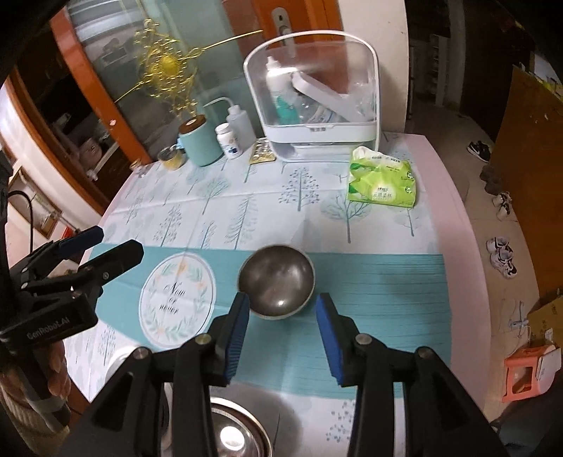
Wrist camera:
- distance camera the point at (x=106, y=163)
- 113.1 cm.
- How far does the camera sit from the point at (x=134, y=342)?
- 33.6 cm.
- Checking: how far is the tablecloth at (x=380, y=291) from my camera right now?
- 29.7 cm.
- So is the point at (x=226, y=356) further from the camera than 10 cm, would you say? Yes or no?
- No.
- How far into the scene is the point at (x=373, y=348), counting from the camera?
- 7.0 cm.
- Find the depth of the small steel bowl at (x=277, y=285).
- 31.7 cm.
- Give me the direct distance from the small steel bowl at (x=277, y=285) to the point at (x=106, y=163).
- 168.4 cm.
